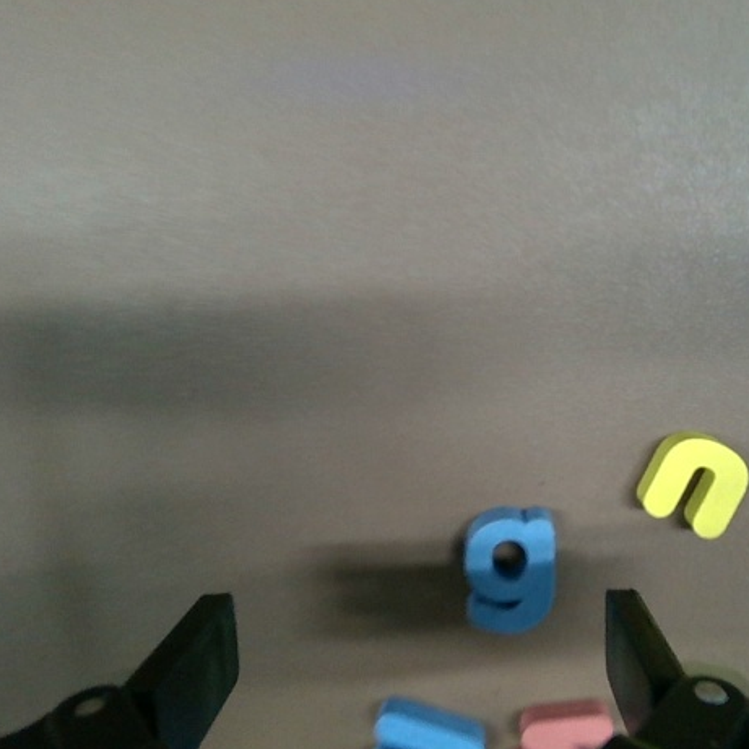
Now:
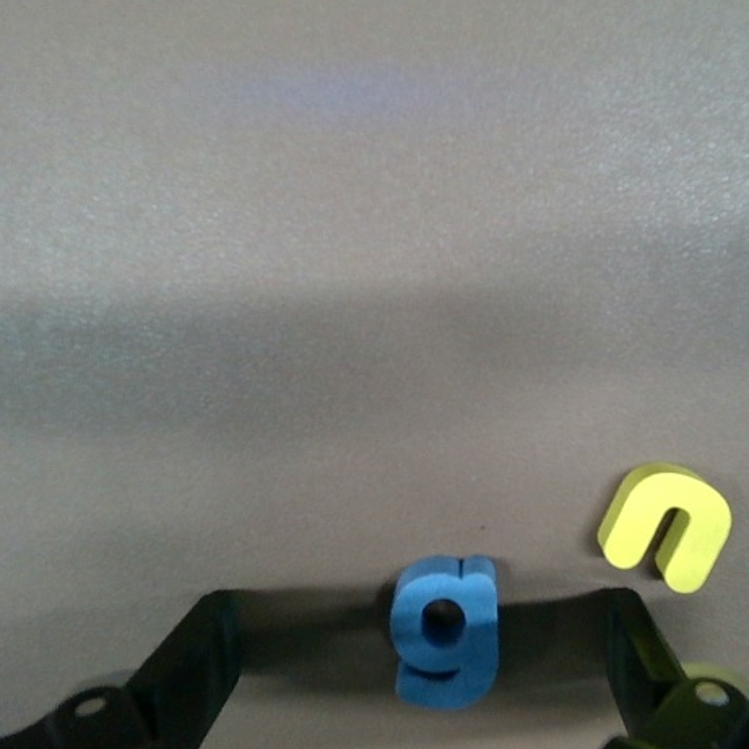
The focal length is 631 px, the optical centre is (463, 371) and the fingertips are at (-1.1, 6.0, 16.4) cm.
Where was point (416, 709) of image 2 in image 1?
[484, 632]
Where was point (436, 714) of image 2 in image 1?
[500, 636]
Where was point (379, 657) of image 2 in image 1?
[450, 588]
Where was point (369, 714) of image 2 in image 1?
[441, 638]
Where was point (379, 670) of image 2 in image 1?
[449, 600]
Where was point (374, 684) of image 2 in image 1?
[443, 612]
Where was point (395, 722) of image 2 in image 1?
[460, 646]
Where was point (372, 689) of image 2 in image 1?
[440, 617]
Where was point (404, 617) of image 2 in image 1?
[477, 555]
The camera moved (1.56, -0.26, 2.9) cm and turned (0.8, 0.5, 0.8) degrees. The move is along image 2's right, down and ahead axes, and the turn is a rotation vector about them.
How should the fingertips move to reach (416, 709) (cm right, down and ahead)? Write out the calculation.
In image 1: (484, 632)
Lens distortion: small
Without the rotation = (484, 632) rotated by (-0.8, -0.5, -0.8) degrees = (482, 642)
Shift in y = 642 - 709 = -67 px
Pixels from centre = 642 - 371 = 271 px
Depth = (focal length * move down - pixels from centre * move ahead) / shift = (631 * (-0.26) - 271 * 2.9) / (-67) = (-164.06 - 785.9) / (-67) = -949.96 / (-67) = 14.2 cm
Right of the camera = (x - centre x) * depth / focal length = (416 - 463) * 14.2 / 631 = -1.1 cm
Down from the camera = (y - centre y) * depth / focal length = (709 - 371) * 14.2 / 631 = 7.6 cm
Offset = (right, down, depth) - fingertips = (-1.1, 7.6, 14.2) - (-1.1, 6.0, 16.4) = (0.0, 1.6, -2.2) cm
Between the fingers? maybe
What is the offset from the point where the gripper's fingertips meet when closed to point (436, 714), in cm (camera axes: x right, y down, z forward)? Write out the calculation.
In image 1: (500, 636)
Lens distortion: small
Without the rotation = (500, 636) rotated by (-0.8, -0.5, -0.8) degrees = (498, 646)
Shift in y = 646 - 714 = -68 px
Pixels from centre = 646 - 371 = 275 px
Depth = (focal length * move down - pixels from centre * move ahead) / shift = (631 * (-0.26) - 275 * 2.9) / (-68) = (-164.06 - 797.5) / (-68) = -961.56 / (-68) = 14.1 cm
Right of the camera = (x - centre x) * depth / focal length = (436 - 463) * 14.1 / 631 = -0.6 cm
Down from the camera = (y - centre y) * depth / focal length = (714 - 371) * 14.1 / 631 = 7.7 cm
Offset = (right, down, depth) - fingertips = (-0.6, 7.7, 14.1) - (-1.1, 6.0, 16.4) = (0.5, 1.7, -2.3) cm
Between the fingers? maybe
